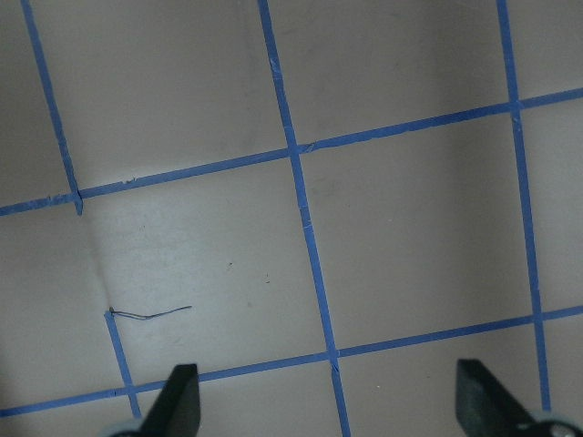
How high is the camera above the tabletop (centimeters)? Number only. 46.4
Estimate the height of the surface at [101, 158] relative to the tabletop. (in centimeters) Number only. 0.0
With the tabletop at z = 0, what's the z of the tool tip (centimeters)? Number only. 31.6
